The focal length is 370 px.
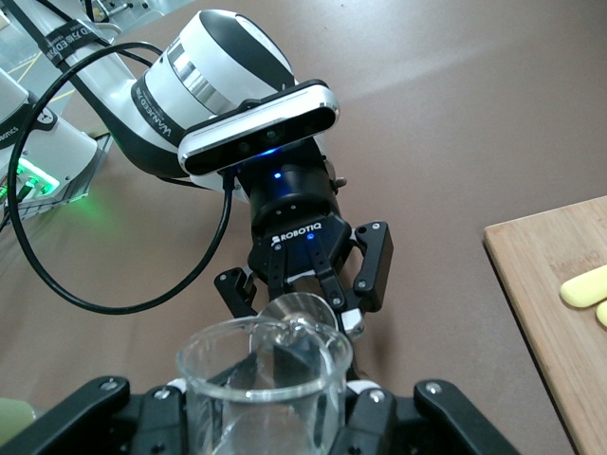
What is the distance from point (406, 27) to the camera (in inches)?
23.83

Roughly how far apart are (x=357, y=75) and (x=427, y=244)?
0.336 metres

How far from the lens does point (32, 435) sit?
8.4 centimetres

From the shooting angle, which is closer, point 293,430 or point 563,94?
point 293,430

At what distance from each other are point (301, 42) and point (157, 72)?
0.459 metres

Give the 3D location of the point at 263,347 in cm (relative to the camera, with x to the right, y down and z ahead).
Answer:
(-1.7, 4.8, 14.9)

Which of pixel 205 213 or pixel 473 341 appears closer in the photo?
pixel 473 341

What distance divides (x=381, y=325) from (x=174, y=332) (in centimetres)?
24.1

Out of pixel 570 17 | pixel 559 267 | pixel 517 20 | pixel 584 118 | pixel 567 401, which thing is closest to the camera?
pixel 567 401

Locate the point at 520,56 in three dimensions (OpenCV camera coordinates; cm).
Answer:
(27.7, -22.4, 47.0)

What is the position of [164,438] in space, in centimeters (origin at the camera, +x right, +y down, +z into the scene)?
(-3.6, 5.3, 9.2)

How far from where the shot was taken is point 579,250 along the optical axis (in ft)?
0.964

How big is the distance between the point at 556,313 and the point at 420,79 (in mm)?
369

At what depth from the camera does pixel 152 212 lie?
57.4 centimetres

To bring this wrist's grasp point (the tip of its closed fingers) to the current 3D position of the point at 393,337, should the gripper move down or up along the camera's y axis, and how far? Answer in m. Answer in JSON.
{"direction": "down", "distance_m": 0.038}

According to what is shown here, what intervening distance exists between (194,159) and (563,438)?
0.320m

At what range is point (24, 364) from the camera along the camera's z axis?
48.4cm

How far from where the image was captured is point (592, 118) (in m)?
0.380

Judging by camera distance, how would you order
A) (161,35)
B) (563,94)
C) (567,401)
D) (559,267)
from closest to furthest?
1. (567,401)
2. (559,267)
3. (563,94)
4. (161,35)

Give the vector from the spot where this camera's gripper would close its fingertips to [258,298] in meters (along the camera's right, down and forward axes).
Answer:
(-0.035, 0.007, 0.191)

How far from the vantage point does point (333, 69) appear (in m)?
0.614

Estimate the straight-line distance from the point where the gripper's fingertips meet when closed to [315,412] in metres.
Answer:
0.060

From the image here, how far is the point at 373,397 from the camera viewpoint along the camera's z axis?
0.364 feet

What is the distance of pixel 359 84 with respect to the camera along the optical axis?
1.845 ft

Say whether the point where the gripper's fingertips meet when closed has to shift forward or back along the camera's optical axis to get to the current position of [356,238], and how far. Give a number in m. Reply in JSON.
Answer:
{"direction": "forward", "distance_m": 0.102}

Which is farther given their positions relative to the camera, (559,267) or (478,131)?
(478,131)
